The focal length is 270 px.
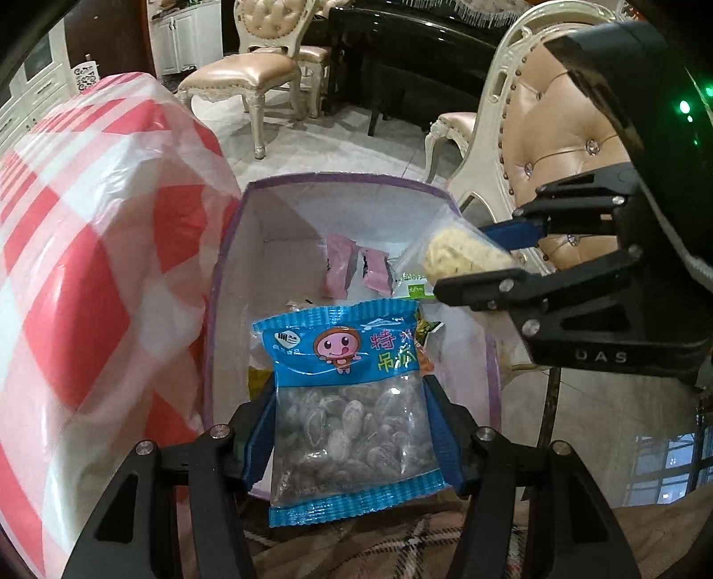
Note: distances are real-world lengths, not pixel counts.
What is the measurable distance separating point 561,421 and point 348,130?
5.965 ft

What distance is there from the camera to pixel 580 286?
7.4 cm

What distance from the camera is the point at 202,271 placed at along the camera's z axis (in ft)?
0.623

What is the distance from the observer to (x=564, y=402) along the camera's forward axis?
82.5cm

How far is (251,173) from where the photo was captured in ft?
3.710

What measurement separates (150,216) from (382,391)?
14.9cm

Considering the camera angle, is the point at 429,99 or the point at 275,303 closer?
the point at 275,303

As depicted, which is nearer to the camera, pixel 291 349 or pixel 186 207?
pixel 291 349

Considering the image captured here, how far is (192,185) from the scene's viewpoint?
15.5 cm

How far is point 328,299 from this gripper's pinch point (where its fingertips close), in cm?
21.6

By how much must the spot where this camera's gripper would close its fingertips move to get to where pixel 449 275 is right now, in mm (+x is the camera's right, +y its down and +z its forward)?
(53, -51, 10)

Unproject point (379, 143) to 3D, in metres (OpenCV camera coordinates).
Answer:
(0.156, -0.915, 1.342)

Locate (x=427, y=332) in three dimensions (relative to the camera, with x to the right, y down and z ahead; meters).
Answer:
(0.093, 0.031, 0.328)

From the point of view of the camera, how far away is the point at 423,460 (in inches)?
3.45

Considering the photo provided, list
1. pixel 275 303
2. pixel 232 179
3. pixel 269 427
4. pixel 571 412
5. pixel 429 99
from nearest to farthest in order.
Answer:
pixel 269 427, pixel 232 179, pixel 275 303, pixel 571 412, pixel 429 99

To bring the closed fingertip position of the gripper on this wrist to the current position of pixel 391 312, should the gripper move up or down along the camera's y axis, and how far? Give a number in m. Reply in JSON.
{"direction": "up", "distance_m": 0.032}

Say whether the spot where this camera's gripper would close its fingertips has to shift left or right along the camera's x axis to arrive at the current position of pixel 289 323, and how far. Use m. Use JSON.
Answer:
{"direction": "left", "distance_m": 0.027}

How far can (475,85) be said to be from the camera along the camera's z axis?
0.987 metres

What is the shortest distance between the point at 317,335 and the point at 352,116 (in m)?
1.837

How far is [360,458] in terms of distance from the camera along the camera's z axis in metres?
0.088

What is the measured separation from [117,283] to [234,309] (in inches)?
7.17

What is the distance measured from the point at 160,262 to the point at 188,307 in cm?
4.1

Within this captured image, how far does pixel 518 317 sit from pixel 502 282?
21 millimetres

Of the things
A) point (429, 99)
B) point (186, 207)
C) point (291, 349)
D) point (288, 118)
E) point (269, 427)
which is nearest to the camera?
point (269, 427)

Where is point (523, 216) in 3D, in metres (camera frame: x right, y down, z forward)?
(0.094, -0.049, 0.123)

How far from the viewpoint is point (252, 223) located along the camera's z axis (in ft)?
0.980

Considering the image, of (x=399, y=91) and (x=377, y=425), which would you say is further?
(x=399, y=91)
